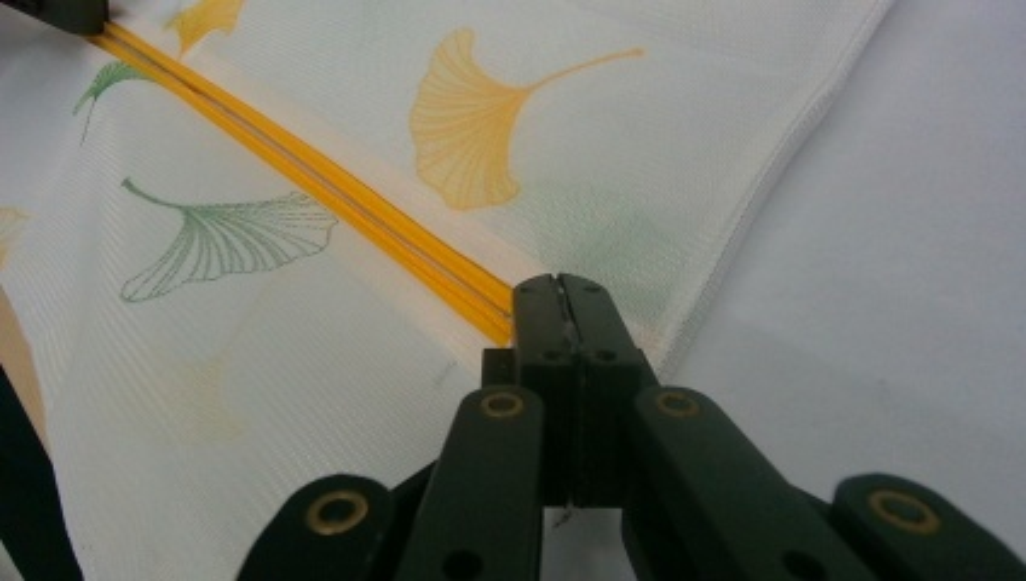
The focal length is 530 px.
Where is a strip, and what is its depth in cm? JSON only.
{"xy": [468, 286], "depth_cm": 10.4}
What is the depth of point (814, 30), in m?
0.11
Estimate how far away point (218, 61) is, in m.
0.18
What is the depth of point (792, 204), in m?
0.10
